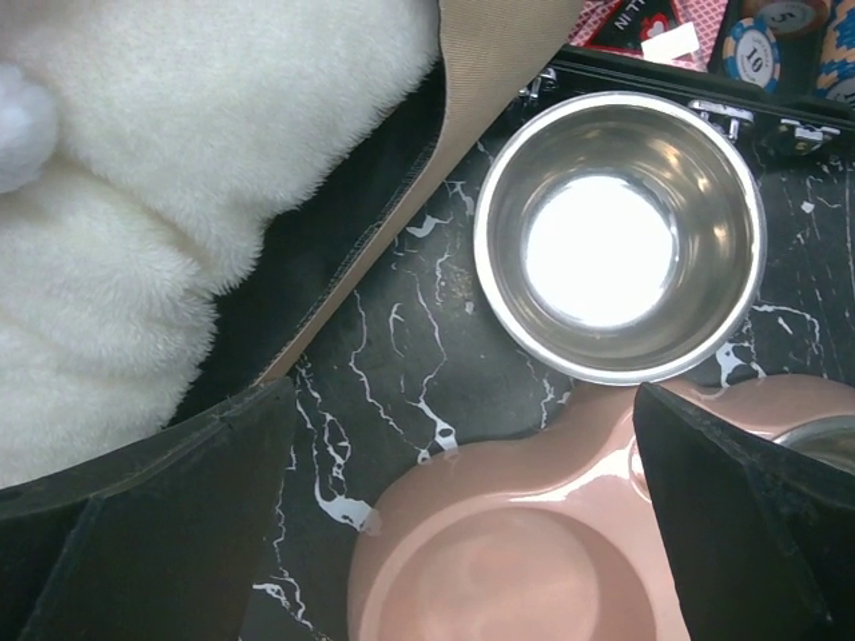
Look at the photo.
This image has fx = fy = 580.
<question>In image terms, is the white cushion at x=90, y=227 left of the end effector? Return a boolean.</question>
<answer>True</answer>
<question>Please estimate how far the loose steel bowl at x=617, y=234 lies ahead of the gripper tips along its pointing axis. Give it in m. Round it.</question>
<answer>About 0.15 m.</answer>
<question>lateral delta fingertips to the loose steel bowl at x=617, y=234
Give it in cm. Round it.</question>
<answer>8 cm right.</answer>
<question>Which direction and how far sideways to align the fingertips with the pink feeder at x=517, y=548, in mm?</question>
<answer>26 mm right.</answer>
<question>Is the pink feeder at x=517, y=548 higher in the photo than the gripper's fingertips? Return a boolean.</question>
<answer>False.</answer>
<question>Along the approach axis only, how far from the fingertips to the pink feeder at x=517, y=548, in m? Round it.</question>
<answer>About 0.02 m.</answer>
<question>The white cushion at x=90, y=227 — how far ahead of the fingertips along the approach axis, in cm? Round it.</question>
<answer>About 7 cm.</answer>
